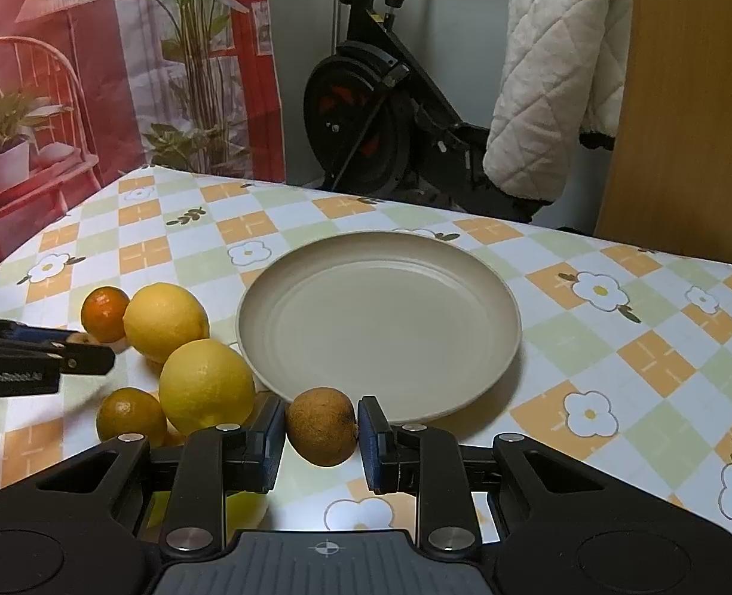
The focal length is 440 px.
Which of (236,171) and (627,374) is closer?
(627,374)

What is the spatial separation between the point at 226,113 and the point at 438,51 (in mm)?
716

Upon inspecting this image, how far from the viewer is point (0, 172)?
0.68 m

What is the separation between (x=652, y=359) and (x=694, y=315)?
9.6 cm

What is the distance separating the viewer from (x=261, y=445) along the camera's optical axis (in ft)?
0.33

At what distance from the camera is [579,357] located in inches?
11.77

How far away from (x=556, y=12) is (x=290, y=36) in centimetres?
104.9

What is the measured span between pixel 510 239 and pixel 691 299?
200mm

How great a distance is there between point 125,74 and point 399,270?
0.84 m

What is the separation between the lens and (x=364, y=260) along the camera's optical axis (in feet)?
1.23

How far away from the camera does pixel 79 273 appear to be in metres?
0.39

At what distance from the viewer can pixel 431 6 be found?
3.895 feet

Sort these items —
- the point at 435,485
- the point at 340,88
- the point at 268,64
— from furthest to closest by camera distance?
the point at 340,88, the point at 268,64, the point at 435,485

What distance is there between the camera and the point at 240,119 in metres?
1.05

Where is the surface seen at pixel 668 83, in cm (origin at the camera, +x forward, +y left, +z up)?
(40.7, -37.9, 26.0)

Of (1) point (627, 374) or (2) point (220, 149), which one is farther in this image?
(2) point (220, 149)

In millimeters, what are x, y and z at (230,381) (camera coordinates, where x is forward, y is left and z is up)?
(230, 72, -45)

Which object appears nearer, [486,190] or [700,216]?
[700,216]

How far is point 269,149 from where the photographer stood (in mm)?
1153

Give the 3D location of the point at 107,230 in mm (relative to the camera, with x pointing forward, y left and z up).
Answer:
(458, 302, 80)

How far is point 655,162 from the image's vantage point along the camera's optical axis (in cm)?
47.5

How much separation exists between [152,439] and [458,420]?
0.18 m

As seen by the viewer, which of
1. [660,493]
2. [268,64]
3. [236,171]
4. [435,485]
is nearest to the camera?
[435,485]
